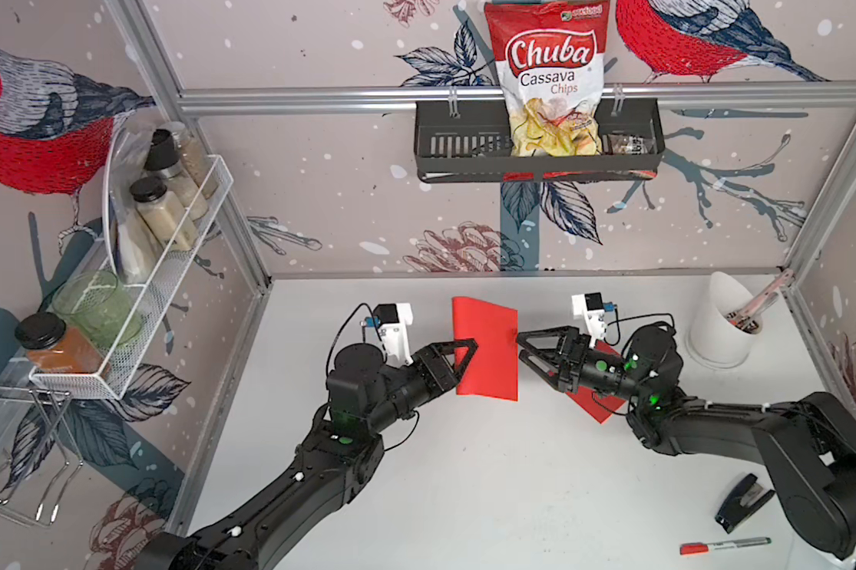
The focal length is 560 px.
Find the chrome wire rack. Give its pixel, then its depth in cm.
(2, 453), 65.4 cm
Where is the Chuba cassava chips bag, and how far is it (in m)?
(550, 51), 0.809 m
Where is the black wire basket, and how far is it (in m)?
(456, 141), 0.956 m
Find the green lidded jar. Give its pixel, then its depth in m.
(98, 308), 0.719 m
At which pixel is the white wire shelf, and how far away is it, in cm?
(111, 325), 67.1 cm
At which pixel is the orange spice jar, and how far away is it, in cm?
(52, 345), 60.4 cm
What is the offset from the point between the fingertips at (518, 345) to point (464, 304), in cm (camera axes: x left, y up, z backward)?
8.0, 6.2, 0.3
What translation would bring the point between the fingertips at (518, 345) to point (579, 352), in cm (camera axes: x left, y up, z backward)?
-8.2, -0.7, 6.3
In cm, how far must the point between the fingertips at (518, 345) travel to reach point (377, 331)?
21.4
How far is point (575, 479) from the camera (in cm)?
92.8
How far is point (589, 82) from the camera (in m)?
0.853
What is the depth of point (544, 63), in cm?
81.8
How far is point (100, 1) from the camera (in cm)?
80.3
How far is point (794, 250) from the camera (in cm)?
122.1
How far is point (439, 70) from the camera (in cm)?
95.5
